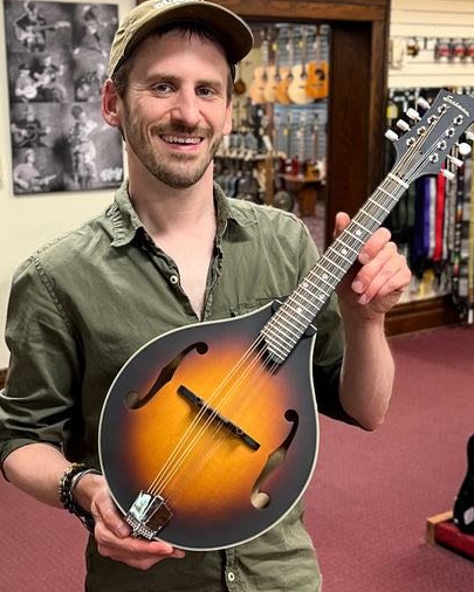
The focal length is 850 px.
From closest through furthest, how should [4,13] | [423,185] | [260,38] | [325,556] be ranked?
[325,556] → [4,13] → [423,185] → [260,38]

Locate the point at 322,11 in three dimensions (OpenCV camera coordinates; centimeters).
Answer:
(53, -177, 531)

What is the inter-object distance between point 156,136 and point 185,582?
639 mm

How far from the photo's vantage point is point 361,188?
585 cm

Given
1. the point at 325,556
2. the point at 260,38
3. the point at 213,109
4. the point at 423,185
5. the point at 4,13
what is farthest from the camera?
the point at 260,38

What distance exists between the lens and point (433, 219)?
233 inches

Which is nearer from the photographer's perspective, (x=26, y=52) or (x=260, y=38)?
(x=26, y=52)

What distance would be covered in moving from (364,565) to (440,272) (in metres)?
3.53

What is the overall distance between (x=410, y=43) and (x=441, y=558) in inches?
149

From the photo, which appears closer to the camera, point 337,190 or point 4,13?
point 4,13

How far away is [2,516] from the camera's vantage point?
3.42m

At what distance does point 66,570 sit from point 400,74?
4148 millimetres

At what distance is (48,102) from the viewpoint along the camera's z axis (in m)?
4.35

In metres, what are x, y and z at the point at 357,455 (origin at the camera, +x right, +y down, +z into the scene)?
(0.57, 0.76, 4.06)

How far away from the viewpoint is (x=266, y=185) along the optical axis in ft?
26.3

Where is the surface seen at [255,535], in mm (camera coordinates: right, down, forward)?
(25, 314, 1119)

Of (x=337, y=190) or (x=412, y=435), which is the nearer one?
(x=412, y=435)

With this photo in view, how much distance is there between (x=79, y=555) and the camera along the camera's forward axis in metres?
3.13

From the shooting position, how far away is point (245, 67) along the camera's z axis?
364 inches

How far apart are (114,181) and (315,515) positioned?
2.18 metres

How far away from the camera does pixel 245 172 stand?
813 cm

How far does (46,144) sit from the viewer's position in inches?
173

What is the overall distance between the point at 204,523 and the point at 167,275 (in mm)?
364
